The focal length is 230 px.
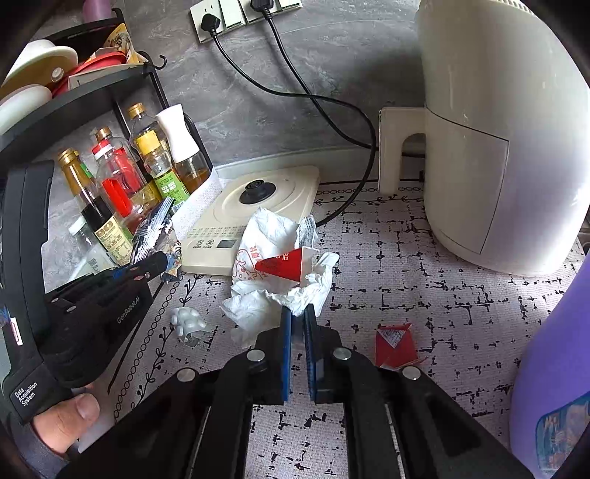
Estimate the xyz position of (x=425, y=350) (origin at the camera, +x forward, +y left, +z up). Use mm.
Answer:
(144, -102, -76)

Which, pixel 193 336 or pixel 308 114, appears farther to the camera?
pixel 308 114

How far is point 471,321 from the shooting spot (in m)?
0.145

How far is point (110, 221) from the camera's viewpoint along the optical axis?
0.920 feet

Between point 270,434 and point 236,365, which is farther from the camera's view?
point 270,434

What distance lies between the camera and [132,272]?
0.422 feet

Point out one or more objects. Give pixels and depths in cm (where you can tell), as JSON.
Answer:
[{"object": "crumpled white tissue", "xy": [280, 299], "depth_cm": 12.1}, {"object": "red torn packet", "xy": [395, 346], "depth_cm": 15.1}, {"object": "white printed bag", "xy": [266, 236], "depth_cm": 21.9}, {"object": "white air fryer", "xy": [498, 140]}, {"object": "purple container", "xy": [553, 387]}, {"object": "black shelf", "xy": [74, 96]}]

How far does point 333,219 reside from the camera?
288mm

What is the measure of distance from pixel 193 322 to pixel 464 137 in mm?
286

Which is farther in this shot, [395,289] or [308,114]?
[308,114]

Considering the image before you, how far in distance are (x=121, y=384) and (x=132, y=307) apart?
185 mm

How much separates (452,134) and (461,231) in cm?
8.7

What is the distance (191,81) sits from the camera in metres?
0.290

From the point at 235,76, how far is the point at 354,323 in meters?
0.391

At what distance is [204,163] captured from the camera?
36.9 cm

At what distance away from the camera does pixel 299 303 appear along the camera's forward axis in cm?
11.8

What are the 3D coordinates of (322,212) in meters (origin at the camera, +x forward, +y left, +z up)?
(0.304, -0.038, 0.055)

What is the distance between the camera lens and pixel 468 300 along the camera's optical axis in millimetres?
159
